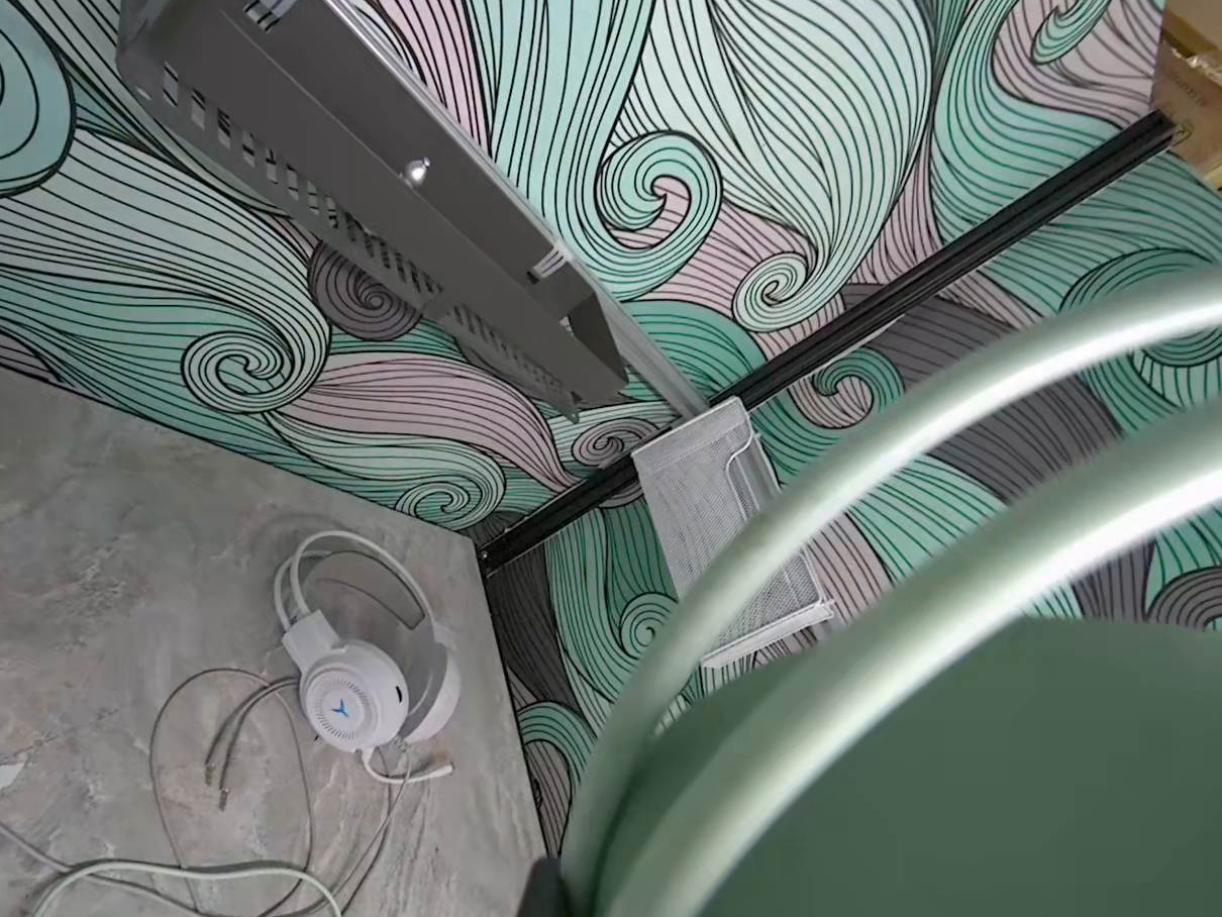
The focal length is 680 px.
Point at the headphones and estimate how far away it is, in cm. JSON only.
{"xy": [371, 699], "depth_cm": 60.2}
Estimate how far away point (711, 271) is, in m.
0.737
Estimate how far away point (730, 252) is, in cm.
72.3
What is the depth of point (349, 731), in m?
0.615
